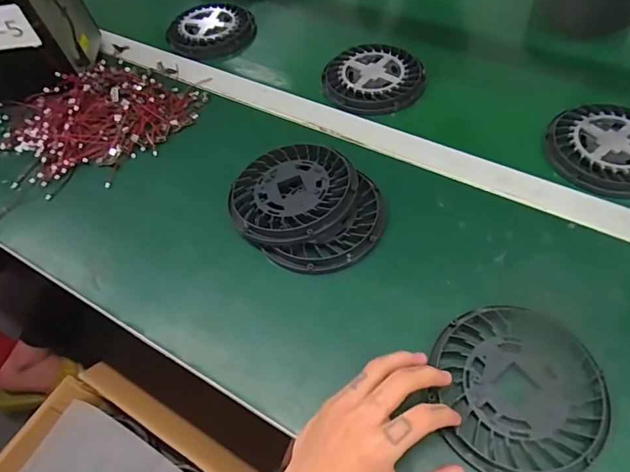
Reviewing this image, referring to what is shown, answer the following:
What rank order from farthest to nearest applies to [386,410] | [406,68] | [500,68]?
[500,68] → [406,68] → [386,410]

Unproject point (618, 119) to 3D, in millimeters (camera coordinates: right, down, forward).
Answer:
(345, -133, 500)

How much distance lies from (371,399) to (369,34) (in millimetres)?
1139

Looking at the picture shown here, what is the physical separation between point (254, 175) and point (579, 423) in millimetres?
369

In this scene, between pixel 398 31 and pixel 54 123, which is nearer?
pixel 54 123

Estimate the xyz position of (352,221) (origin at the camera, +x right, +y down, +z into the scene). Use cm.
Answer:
(3.8, -1.5, 45.9)

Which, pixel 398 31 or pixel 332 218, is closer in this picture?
pixel 332 218

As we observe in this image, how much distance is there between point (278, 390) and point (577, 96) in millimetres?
888

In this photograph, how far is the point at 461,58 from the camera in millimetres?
1248

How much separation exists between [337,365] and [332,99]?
1.167ft

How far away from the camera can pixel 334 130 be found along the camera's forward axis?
55.5 cm

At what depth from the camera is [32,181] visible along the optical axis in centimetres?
56.1

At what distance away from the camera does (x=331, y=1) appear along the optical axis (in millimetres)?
1159

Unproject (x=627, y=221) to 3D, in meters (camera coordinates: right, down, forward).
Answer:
(0.301, -0.014, 0.426)

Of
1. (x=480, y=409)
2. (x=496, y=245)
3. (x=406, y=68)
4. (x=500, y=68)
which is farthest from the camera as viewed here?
(x=500, y=68)

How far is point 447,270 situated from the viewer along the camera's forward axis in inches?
16.70

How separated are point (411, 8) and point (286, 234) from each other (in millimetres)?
1010

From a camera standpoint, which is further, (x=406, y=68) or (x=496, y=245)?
(x=406, y=68)

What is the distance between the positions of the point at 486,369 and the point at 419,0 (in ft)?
3.643

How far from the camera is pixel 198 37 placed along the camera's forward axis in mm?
701

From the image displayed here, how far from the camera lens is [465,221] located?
0.452m

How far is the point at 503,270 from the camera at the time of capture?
0.419 m

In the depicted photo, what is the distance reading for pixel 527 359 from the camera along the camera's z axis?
36.2 cm
